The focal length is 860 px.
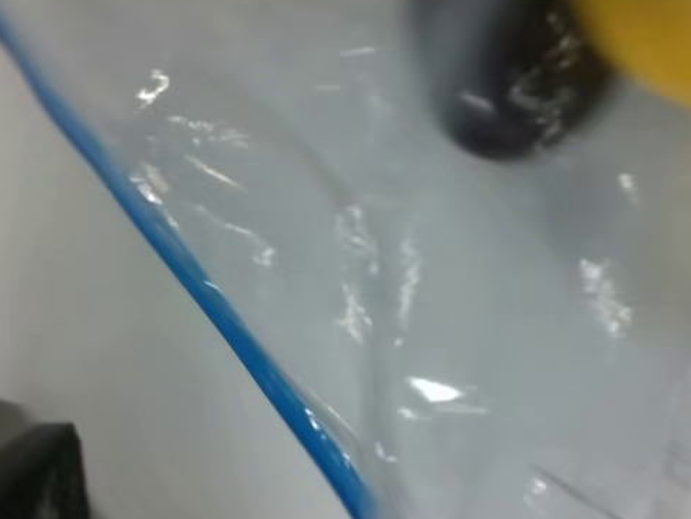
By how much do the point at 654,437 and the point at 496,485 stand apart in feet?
0.185

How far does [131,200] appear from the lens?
1.243 ft

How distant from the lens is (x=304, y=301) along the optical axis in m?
0.304

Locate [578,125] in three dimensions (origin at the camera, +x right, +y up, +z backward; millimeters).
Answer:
(57, 33, -209)

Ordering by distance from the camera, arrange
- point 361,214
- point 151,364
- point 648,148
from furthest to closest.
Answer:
point 151,364 → point 361,214 → point 648,148

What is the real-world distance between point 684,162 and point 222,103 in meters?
0.186

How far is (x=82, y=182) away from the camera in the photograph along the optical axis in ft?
1.400

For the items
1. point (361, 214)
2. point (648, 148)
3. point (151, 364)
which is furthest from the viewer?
point (151, 364)

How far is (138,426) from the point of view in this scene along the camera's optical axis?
16.32 inches

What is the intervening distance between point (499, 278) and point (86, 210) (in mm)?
258

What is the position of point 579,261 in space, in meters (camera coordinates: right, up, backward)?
(0.059, -0.001, -0.214)

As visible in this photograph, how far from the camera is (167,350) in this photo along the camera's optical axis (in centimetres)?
38.4

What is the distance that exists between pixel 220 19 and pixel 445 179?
12.5 cm

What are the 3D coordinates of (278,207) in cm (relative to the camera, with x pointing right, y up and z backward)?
(-2.4, 1.9, -30.8)

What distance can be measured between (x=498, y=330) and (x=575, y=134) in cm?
5.9

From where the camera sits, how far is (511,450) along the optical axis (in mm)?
241

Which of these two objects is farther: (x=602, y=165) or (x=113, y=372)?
(x=113, y=372)

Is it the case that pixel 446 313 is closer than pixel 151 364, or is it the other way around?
pixel 446 313

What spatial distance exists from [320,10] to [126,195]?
145 mm

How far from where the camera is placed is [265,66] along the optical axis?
305 mm

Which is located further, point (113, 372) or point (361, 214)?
point (113, 372)

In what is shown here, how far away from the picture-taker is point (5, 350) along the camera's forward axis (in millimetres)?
534

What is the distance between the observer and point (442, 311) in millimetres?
253
